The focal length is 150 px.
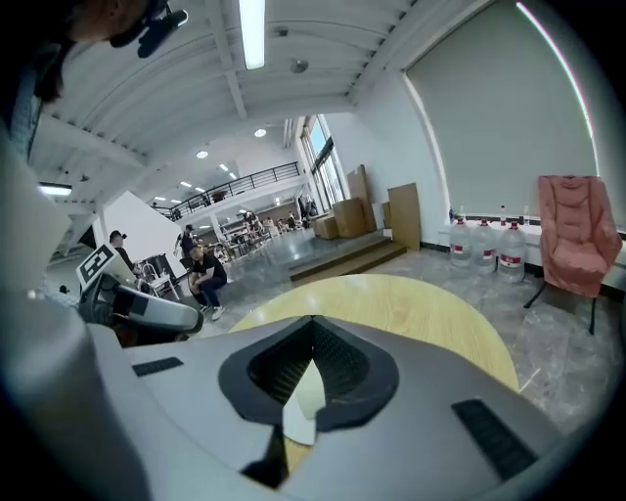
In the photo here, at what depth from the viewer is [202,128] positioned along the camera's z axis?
1.616 m

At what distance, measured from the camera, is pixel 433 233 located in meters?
1.708

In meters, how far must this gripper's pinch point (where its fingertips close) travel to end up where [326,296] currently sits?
0.312

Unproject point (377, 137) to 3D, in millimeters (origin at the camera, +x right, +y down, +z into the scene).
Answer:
(1038, -1805, 2019)

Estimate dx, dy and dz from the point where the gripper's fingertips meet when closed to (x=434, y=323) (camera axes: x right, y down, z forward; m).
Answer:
(0.226, 0.086, 0.101)

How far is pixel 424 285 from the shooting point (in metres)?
0.311

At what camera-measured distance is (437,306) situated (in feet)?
0.781

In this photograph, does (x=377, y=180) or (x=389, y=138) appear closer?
(x=389, y=138)

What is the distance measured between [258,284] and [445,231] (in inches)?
113.12

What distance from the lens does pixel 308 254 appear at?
256.8cm

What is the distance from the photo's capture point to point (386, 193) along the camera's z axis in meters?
2.346

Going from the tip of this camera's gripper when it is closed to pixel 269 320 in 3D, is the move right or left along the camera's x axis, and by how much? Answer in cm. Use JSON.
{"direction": "left", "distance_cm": 11.2}

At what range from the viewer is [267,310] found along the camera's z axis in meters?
0.411

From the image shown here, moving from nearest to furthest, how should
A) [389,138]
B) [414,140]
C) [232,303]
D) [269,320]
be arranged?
1. [269,320]
2. [414,140]
3. [389,138]
4. [232,303]

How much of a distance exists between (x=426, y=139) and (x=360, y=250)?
1.807 meters

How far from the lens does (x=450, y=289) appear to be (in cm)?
106.7

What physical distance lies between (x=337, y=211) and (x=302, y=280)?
1498mm

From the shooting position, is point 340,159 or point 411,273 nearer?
point 411,273

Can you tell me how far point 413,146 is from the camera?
59.70 inches

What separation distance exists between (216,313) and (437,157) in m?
3.643

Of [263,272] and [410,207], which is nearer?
[410,207]

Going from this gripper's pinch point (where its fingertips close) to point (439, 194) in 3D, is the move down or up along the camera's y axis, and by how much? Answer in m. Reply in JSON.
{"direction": "up", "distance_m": 0.700}

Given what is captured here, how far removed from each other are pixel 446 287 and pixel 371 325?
1450mm

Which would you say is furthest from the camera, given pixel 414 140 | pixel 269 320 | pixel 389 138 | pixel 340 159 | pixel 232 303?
pixel 340 159

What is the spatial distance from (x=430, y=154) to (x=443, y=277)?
1441mm

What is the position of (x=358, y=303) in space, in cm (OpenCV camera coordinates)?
(10.7, 13.7, 33.6)

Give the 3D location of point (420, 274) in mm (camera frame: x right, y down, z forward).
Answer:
(1203, 312, 1466)
